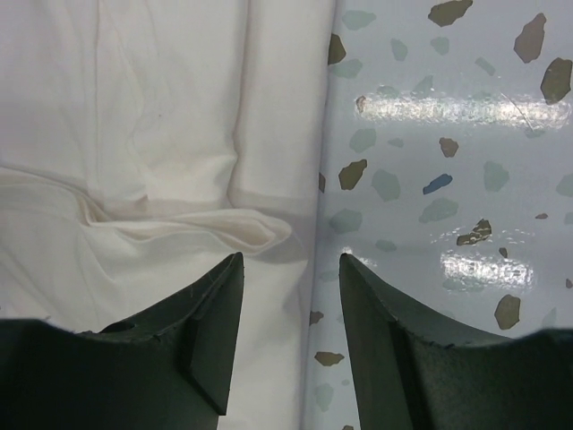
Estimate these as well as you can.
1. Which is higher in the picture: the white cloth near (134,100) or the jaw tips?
the white cloth near (134,100)
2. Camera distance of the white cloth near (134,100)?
about 22.9 cm
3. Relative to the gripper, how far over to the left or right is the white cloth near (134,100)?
10.3 cm to the left
